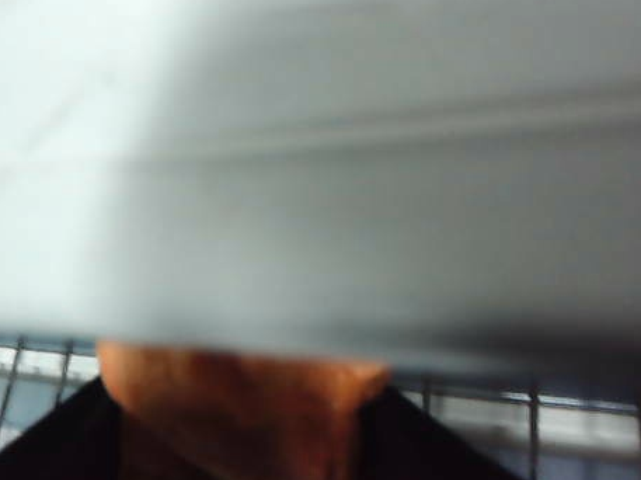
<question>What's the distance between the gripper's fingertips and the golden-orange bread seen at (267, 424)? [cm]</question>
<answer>3.4 centimeters</answer>
